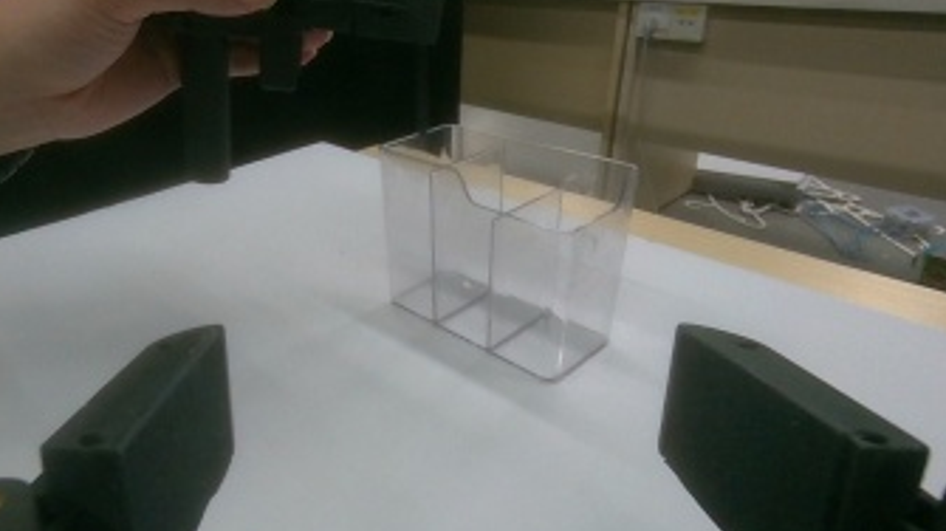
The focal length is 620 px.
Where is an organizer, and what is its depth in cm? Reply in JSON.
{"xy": [523, 303], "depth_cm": 30.7}
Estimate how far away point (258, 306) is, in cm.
39.7
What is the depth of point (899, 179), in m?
1.32
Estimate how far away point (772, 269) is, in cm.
44.9
